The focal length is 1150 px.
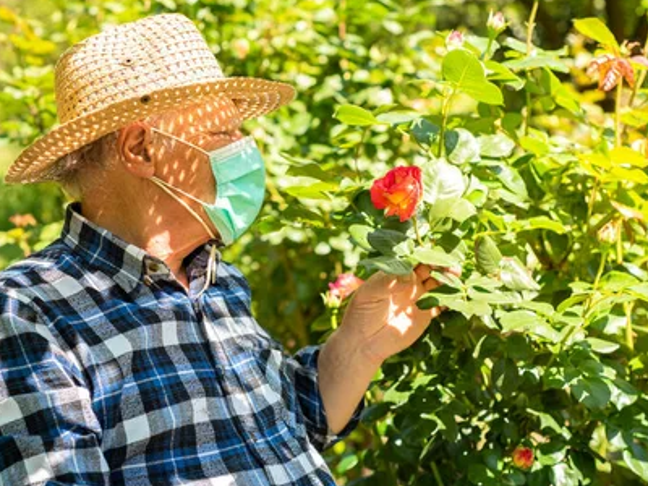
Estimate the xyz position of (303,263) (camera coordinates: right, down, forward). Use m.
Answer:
(-0.06, 0.06, 3.34)

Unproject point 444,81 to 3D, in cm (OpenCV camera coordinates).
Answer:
(20, -27, 194)

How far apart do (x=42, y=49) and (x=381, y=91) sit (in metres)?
1.18

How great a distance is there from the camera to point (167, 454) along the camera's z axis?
5.80ft

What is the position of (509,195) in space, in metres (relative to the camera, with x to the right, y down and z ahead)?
(0.33, -0.09, 2.04)

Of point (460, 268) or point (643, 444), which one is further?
point (643, 444)

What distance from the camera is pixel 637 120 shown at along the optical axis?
7.49 feet

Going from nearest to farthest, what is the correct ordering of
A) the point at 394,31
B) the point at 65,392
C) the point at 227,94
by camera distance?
the point at 65,392
the point at 227,94
the point at 394,31

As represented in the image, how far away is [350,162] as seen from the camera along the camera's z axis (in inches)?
120

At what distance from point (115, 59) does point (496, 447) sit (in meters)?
0.98

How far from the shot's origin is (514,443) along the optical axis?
7.00 ft

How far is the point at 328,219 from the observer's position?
228 cm

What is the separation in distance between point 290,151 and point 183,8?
1.89 ft

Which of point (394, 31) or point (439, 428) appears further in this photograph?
point (394, 31)

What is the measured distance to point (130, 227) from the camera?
6.36ft

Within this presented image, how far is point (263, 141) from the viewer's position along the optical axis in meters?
3.24

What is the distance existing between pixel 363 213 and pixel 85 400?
0.61 m

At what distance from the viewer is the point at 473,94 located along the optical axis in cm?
193

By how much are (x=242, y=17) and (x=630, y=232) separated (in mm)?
1507

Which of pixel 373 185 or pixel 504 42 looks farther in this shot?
pixel 504 42

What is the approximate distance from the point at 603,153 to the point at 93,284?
3.01ft

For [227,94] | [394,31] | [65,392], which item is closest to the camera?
[65,392]

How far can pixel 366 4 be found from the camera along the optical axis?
3.15m
